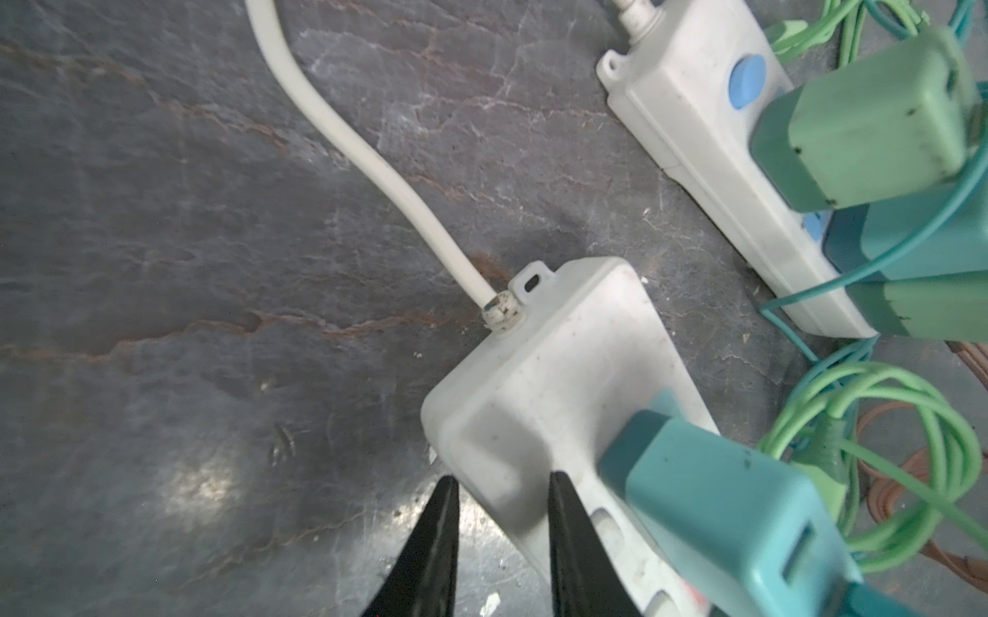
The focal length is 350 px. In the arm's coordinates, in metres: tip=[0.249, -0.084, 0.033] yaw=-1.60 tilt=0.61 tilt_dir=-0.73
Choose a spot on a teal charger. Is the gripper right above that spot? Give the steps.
Teal charger: at (722, 508)
Spot straight below the gripper: (497, 497)
Error right in the picture: about 0.034 m
Error up in the picture: about 0.009 m (as if seen from straight overhead; perspective puts the point's pixel below the landing spot)
Picture right, in the arm's axes = (cos(yaw), sin(yaw)) = (cos(-1.60), sin(-1.60)) = (-0.029, -1.000)
Picture up, in the arm's axes = (-sin(yaw), cos(yaw)) = (1.000, -0.029)
Move = error right * picture right + error up * picture up = 0.034 * (-0.029, -1.000) + 0.009 * (1.000, -0.029) = (0.008, -0.034) m
Target = tip + move = (0.249, -0.084) + (0.008, -0.034) = (0.257, -0.118) m
Length of the move = sqrt(0.008^2 + (-0.034)^2) = 0.035 m
Lined up (within 0.02 m)? 0.035 >= 0.02, so no
